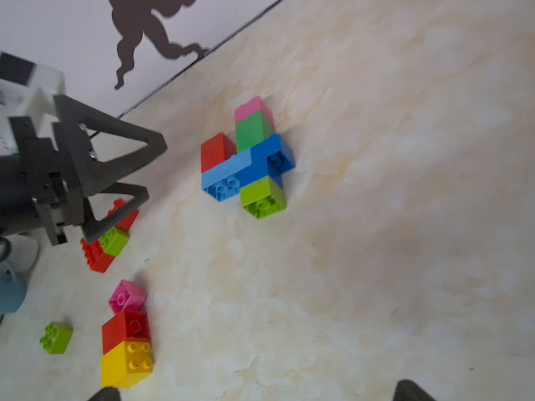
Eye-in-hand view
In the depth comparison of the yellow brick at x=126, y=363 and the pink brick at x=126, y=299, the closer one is the yellow brick.
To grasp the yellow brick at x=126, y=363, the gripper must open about 5.4 cm.
